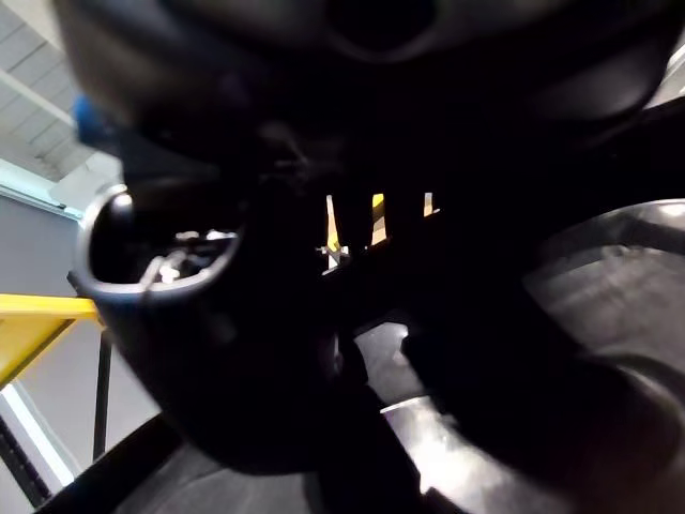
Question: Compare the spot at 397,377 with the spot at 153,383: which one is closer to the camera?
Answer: the spot at 153,383

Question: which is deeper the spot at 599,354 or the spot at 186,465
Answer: the spot at 186,465

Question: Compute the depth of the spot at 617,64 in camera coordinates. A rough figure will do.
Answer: 5cm

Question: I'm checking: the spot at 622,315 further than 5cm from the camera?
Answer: yes

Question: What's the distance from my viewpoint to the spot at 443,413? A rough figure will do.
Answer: 11cm

